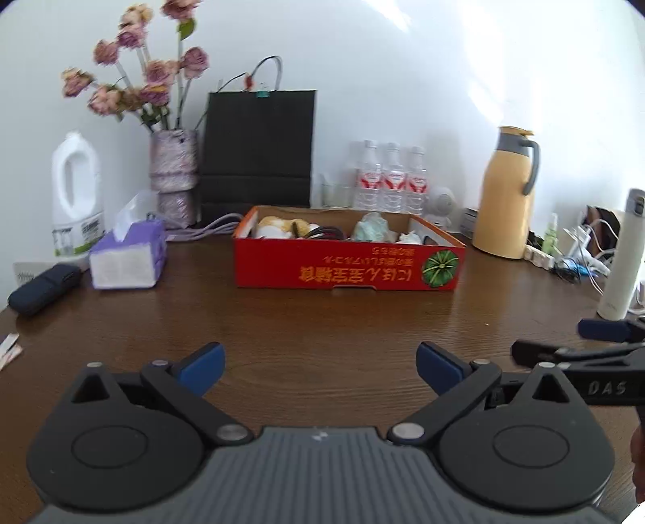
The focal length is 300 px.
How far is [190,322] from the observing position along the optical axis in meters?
0.309

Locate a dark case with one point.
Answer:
[44, 288]

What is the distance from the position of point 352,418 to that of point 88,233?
0.493 m

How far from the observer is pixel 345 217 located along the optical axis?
594 millimetres

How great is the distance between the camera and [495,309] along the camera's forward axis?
378 millimetres

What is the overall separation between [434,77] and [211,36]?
0.611 meters

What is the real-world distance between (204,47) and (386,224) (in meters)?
0.660

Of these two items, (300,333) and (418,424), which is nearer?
(418,424)

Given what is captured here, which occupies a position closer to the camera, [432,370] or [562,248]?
[432,370]

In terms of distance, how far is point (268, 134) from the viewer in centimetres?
60.3

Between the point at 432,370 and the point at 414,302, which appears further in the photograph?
the point at 414,302

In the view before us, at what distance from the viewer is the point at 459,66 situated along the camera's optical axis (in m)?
0.640

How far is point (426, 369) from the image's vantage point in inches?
4.86

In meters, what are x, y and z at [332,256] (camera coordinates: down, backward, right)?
(-0.017, -0.388, 0.015)

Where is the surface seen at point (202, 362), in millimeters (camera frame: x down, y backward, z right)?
(38, -113, -48)

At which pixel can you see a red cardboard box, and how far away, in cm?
(346, 265), 39.5 cm

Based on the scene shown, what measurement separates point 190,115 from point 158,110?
13.1 cm

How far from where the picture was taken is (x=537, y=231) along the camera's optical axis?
33.06 inches

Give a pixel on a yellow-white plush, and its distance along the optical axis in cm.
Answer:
(278, 227), 51.1 cm

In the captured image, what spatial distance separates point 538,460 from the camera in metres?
0.040
